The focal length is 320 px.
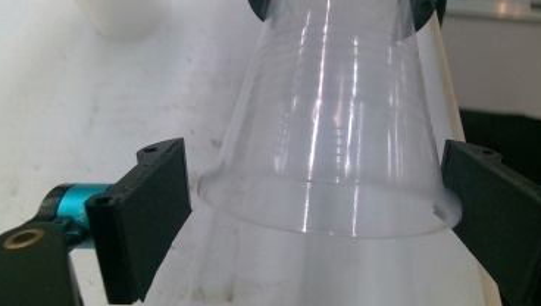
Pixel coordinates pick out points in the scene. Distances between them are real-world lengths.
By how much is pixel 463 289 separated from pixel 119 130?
248mm

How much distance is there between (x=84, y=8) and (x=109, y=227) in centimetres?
25.4

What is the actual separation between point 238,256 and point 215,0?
23.8cm

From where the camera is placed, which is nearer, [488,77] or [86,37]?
[86,37]

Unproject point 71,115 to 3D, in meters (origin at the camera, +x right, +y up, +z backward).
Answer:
(-0.152, 0.029, -0.249)

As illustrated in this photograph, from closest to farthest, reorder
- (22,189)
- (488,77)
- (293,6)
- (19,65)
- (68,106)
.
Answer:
(293,6) < (22,189) < (68,106) < (19,65) < (488,77)

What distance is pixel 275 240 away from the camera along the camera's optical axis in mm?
193

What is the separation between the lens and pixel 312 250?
0.621ft

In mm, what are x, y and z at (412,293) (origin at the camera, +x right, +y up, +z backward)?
(80, -79, -175)

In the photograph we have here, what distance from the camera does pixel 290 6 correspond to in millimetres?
112

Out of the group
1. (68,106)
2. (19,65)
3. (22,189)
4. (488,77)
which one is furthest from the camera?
(488,77)

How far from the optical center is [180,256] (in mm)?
193

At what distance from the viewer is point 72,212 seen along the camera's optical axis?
0.265ft

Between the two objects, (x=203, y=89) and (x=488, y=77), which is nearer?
(x=203, y=89)

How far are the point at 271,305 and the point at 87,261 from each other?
0.373ft

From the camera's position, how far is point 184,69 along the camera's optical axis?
26.4cm

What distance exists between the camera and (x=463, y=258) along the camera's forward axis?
0.596ft

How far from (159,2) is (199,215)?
18.7 centimetres

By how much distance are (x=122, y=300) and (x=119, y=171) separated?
0.165 metres

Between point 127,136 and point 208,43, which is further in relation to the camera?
point 208,43

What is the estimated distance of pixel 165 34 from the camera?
0.286 metres

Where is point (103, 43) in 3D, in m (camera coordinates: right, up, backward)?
(-0.146, 0.096, -0.285)

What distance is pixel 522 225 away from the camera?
0.230 feet
